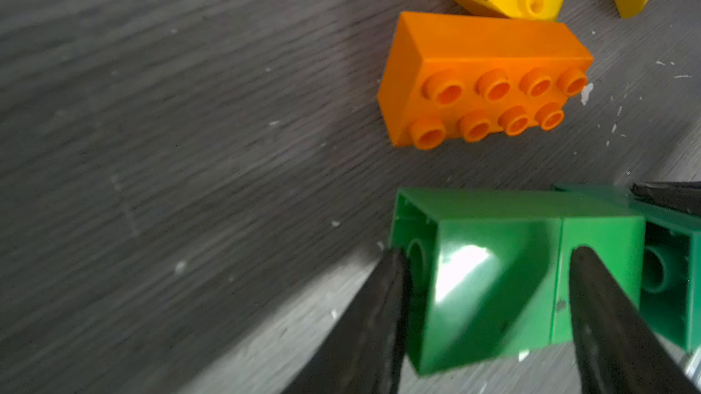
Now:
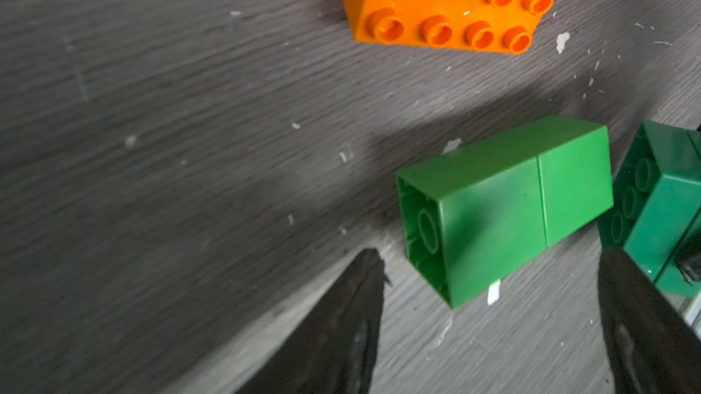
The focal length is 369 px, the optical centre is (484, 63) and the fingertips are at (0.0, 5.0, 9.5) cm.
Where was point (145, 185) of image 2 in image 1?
[196, 307]
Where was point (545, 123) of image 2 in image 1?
[573, 193]
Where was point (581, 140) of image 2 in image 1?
[613, 220]
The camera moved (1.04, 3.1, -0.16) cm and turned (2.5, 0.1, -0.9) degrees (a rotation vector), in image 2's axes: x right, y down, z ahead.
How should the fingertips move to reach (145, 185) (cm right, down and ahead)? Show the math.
Match in image 1: (196, 307)
Lens distortion: small
With the camera's turn undone = (196, 307) rotated by (-2.5, -0.1, 0.9) degrees = (182, 326)
Shift in y = 326 - 185 = 141 px
Pixels from centre = 326 - 63 = 263 px
Depth = (focal length * move down - pixels from centre * move ahead) / shift = (369 * 3.1 - 263 * (-0.16)) / 141 = (1143.9 - (-42.08)) / 141 = 1185.98 / 141 = 8.4 cm
Right of the camera ≈ -7.7 cm
Down from the camera ≈ 2.6 cm
From the fingertips = (right, down, depth) - fingertips = (-7.7, 2.6, 8.4) - (0.0, 5.0, 9.5) = (-7.7, -2.4, -1.1) cm
Is that point where the fingertips would close? no
